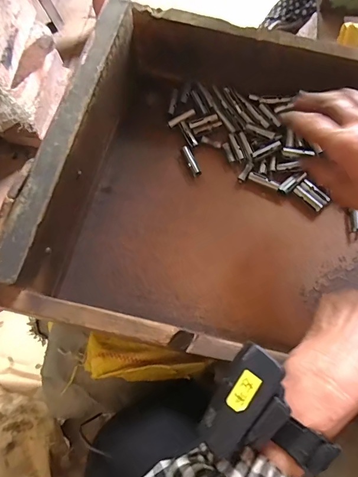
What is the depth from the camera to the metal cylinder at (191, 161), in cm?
42.2
